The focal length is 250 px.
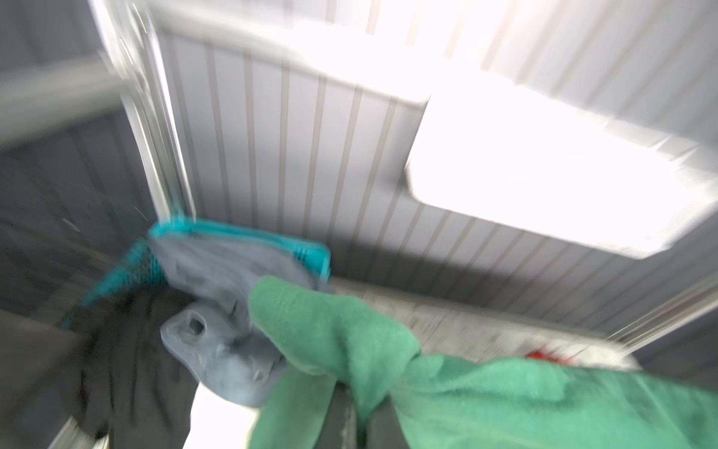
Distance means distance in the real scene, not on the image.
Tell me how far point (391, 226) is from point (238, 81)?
369 mm

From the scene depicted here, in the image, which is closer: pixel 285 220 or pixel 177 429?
pixel 177 429

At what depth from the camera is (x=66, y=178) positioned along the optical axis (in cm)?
32.5

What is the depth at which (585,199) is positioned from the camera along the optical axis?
36.0 cm

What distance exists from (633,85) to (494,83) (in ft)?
0.625

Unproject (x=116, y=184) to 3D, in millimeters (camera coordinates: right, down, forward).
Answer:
(-387, -61, 401)

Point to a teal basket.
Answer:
[233,233]

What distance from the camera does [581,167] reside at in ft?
1.060

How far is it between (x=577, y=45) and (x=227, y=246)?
0.607 m

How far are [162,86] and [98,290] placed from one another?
31.5 cm

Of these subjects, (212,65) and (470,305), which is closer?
(212,65)

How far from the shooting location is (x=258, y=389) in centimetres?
34.7

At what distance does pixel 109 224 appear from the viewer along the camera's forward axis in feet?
1.320

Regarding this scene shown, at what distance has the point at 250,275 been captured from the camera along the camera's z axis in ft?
1.543

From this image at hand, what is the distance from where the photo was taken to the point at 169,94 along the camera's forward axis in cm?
41.2

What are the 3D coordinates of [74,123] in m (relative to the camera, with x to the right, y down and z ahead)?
(-0.363, -0.121, 0.321)

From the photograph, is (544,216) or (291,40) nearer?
(291,40)

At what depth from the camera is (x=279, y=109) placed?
16.28 inches
